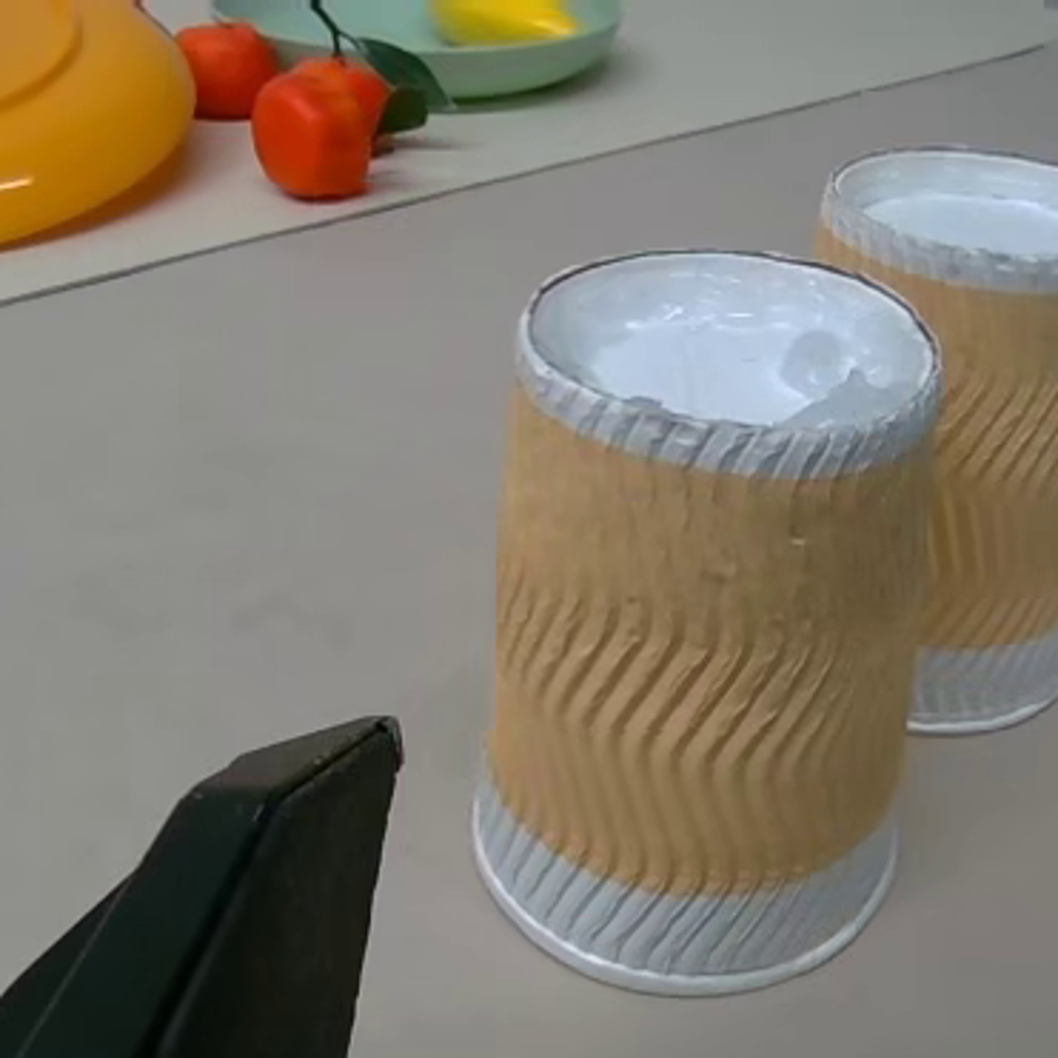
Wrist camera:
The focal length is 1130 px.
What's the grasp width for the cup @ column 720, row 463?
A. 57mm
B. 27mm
A. 57mm
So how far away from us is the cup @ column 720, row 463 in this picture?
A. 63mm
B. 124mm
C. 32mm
B. 124mm
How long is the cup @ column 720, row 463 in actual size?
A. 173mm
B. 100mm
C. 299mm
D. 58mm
B. 100mm
